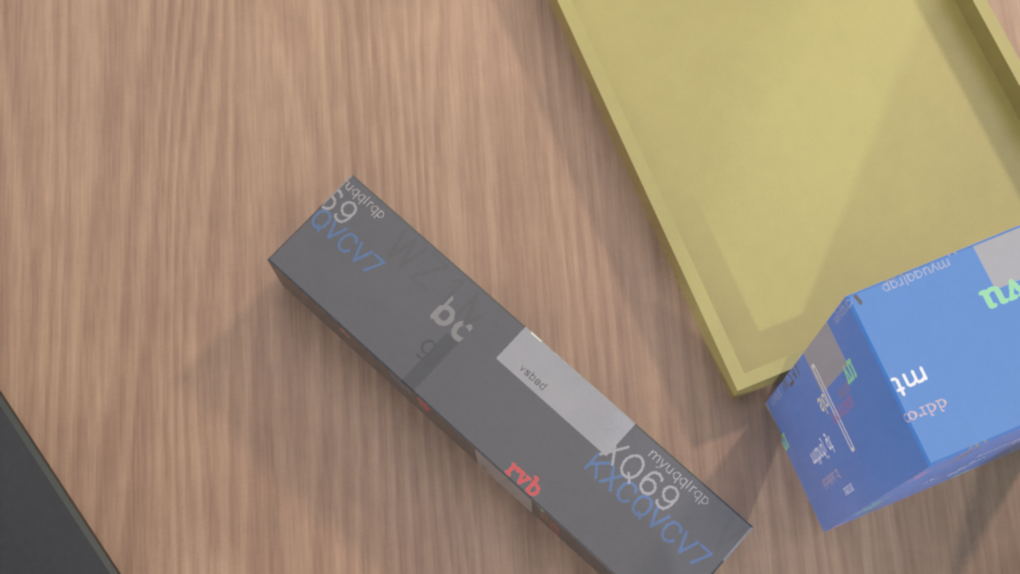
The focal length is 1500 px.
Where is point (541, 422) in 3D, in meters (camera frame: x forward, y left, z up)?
(0.562, -0.012, -0.051)

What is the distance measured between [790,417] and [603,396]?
71mm

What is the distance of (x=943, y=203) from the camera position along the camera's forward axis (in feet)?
2.032

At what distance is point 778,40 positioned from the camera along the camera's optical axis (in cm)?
64.1

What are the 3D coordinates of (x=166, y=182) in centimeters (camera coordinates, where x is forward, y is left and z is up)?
(63.1, 14.5, 4.4)

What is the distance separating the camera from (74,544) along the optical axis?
0.580 meters

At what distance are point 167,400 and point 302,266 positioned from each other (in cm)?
8.3

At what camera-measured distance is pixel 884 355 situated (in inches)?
17.21

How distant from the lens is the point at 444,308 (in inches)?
22.63

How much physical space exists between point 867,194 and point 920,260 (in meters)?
0.035

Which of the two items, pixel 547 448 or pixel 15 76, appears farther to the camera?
pixel 15 76

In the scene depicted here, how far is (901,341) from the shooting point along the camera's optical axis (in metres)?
0.438

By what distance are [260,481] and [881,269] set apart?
265 mm

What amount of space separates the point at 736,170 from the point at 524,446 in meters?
0.155

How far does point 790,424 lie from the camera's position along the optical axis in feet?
1.872

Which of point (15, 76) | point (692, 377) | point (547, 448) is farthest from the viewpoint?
point (15, 76)

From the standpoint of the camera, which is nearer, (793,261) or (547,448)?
(547,448)

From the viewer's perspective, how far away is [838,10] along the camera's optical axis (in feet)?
2.113

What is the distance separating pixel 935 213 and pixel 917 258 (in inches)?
0.84

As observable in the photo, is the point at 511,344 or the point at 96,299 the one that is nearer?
the point at 511,344

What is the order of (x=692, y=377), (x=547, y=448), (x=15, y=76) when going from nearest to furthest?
(x=547, y=448)
(x=692, y=377)
(x=15, y=76)

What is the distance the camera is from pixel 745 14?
0.644 m

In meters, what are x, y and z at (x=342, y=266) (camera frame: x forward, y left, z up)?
(0.580, 0.065, 0.008)
